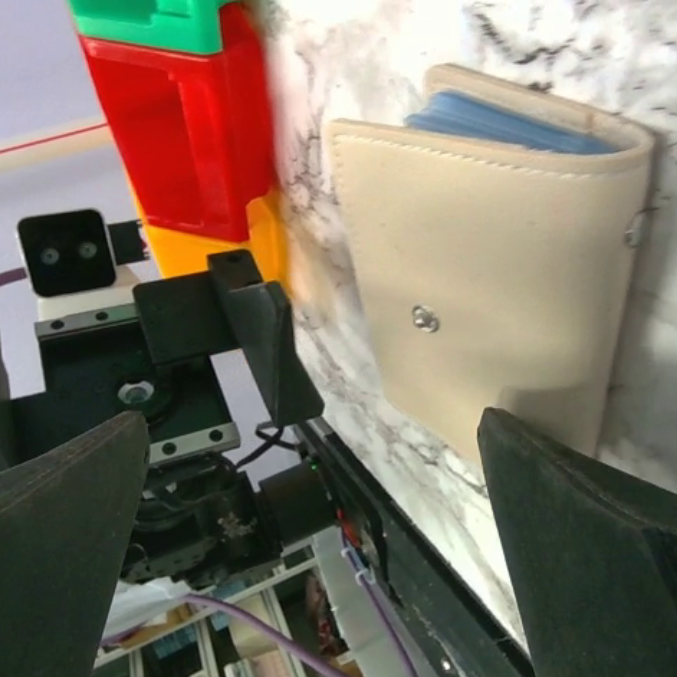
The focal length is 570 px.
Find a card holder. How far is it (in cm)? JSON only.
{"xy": [493, 252], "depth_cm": 12.1}
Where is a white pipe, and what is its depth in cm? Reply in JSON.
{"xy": [84, 135], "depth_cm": 47.2}
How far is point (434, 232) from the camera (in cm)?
13.1
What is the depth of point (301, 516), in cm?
48.1
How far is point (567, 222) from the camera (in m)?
0.10
